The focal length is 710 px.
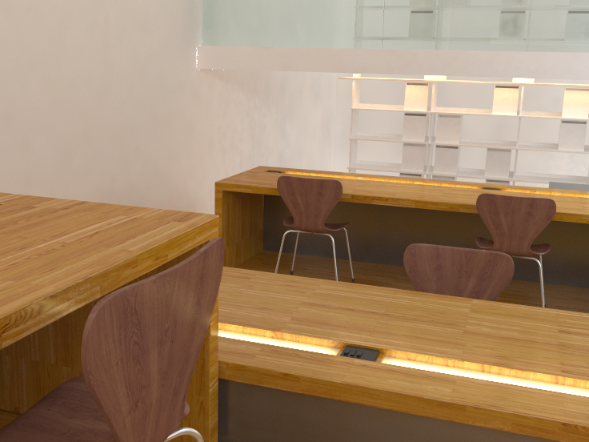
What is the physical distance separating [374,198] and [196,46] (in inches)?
144

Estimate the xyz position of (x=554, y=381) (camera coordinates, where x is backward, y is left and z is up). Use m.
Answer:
(-1.76, -0.64, -0.39)

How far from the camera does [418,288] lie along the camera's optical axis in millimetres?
2631

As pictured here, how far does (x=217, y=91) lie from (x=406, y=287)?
13.0 ft

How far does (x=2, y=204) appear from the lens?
5.64 ft

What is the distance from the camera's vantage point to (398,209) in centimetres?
474

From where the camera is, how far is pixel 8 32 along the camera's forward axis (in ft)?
14.7

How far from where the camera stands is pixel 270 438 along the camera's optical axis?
1789 mm

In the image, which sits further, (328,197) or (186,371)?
(328,197)

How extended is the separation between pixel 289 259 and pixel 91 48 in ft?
7.31

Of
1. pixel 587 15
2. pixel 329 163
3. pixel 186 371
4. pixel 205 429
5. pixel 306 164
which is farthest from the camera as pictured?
pixel 329 163

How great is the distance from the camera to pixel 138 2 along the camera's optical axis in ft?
19.4

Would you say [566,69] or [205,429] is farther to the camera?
[566,69]

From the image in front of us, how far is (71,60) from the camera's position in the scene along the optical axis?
5.13 meters

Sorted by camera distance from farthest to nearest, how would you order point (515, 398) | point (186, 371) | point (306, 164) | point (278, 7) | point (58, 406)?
point (306, 164)
point (278, 7)
point (515, 398)
point (58, 406)
point (186, 371)

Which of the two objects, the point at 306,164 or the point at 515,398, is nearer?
the point at 515,398

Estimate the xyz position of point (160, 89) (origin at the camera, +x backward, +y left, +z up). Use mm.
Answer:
(-6398, 1216, 1193)

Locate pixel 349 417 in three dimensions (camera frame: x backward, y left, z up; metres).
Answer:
(-1.71, -0.13, -0.47)

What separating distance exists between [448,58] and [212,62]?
2281 mm

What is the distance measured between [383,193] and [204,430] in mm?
2563

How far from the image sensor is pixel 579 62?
5944 millimetres

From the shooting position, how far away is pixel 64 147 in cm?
515

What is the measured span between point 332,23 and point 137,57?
187 cm
